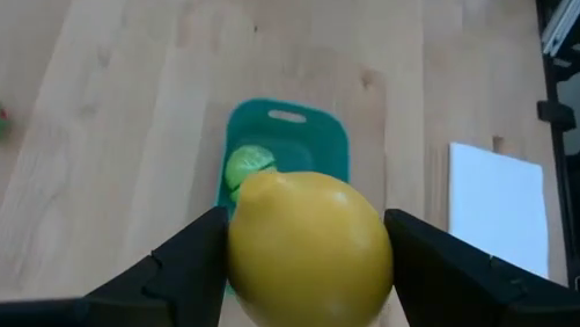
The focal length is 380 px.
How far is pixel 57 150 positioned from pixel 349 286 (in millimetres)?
305

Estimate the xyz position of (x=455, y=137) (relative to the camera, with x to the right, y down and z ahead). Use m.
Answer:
(0.188, -0.030, 0.430)

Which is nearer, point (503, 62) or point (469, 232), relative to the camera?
point (469, 232)

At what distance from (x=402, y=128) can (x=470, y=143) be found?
88 millimetres

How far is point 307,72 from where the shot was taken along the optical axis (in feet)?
1.301

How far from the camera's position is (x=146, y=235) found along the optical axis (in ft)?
1.006

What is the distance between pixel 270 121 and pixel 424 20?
0.264m

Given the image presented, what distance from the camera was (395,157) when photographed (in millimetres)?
399

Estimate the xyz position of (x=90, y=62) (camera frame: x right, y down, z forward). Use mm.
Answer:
(-180, -92, 333)

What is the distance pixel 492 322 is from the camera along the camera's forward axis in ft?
0.210

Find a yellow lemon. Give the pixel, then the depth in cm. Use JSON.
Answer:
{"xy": [310, 255], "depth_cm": 8.2}

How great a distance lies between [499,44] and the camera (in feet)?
1.619

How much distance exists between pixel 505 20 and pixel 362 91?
0.260m

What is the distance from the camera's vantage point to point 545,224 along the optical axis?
1.377 ft

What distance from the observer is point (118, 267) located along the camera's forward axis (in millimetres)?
294

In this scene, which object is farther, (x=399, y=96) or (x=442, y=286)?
(x=399, y=96)

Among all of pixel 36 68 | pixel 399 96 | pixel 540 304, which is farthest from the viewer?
pixel 399 96

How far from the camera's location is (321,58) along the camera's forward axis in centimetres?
40.7
